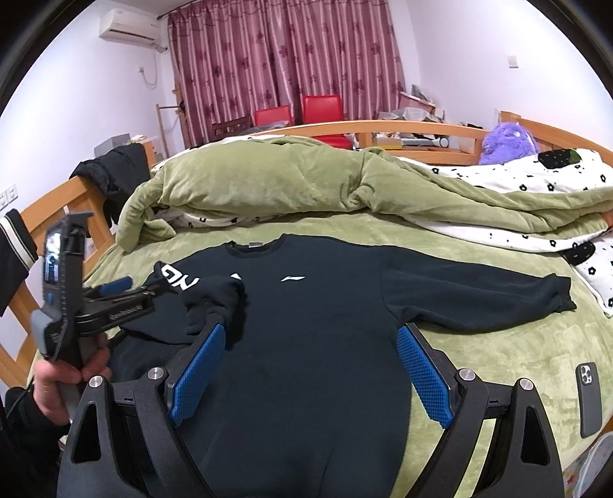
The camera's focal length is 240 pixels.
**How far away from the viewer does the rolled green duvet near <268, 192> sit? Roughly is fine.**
Approximately 26in.

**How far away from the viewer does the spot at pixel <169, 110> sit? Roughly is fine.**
Approximately 73in.

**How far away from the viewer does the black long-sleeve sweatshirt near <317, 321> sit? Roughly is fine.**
Approximately 15in.

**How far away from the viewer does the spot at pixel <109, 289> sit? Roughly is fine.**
Approximately 9in.

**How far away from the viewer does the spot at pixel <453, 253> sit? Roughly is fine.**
Approximately 19in.

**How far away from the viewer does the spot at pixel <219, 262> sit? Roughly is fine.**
Approximately 22in.

